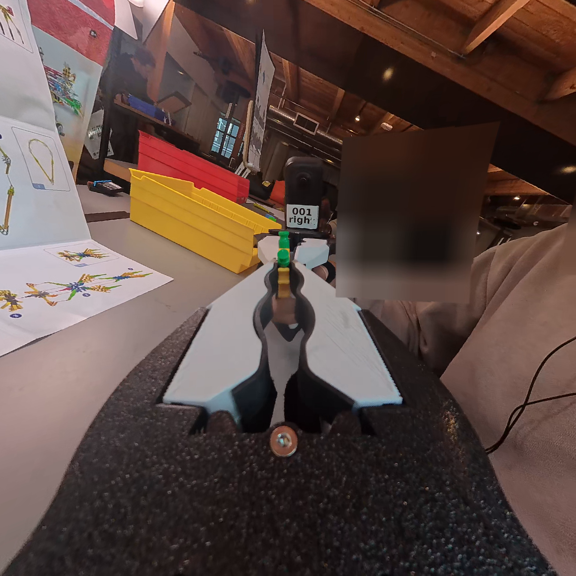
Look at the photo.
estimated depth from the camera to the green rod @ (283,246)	0.4 ft
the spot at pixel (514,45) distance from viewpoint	9.3 ft
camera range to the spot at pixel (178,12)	11.7 ft
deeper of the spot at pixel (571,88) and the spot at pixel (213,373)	The spot at pixel (571,88)
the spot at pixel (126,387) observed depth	0.2 ft
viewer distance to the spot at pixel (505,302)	1.0 ft
